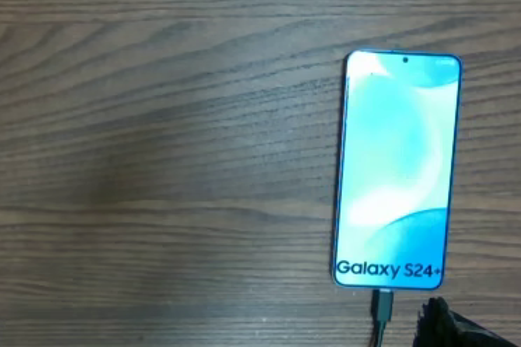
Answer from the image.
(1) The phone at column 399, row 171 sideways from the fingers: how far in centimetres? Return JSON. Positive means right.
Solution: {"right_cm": 12.7}
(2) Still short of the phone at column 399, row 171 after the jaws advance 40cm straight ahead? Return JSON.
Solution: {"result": false}
